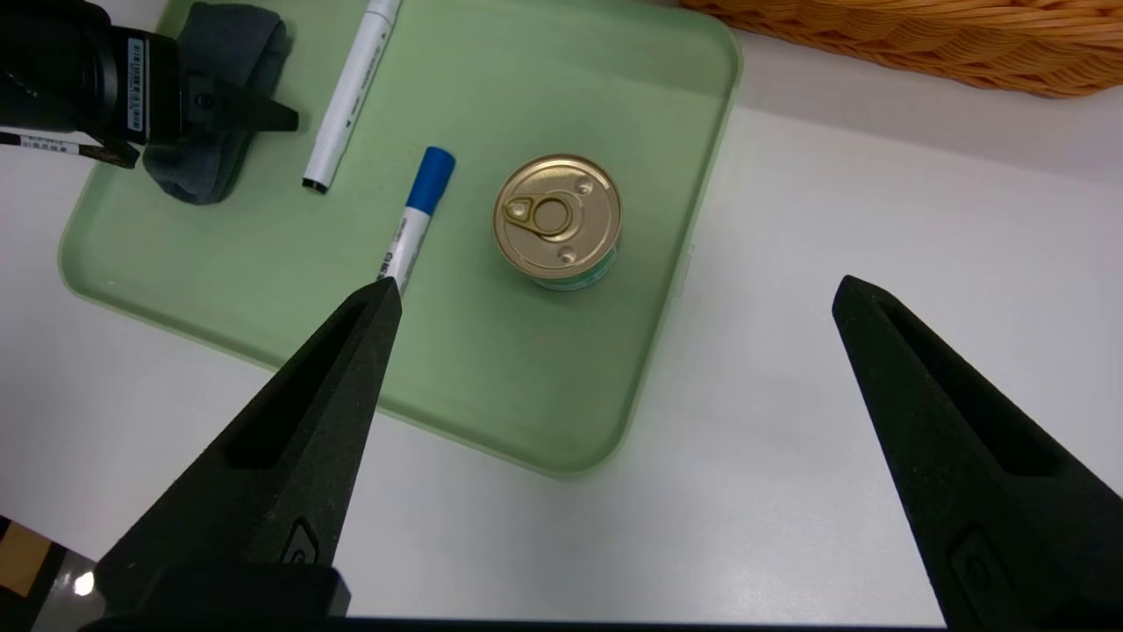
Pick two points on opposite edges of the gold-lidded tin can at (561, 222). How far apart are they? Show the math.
Real size ≈ 6.5 cm
Opposite edges: (493, 222), (620, 222)
Size in pixels = 620 − 493 = 127 px
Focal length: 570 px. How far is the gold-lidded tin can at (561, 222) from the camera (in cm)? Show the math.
Distance from the camera = focal length × real size / size in pixels = 570 × 6.5 / 127 = 29.2 cm
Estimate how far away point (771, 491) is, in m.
0.282
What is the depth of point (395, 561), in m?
0.305
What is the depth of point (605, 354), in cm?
30.7
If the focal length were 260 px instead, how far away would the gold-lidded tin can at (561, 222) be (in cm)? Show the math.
Distance from the camera = focal length × real size / size in pixels = 260 × 6.5 / 127 = 13.3 cm
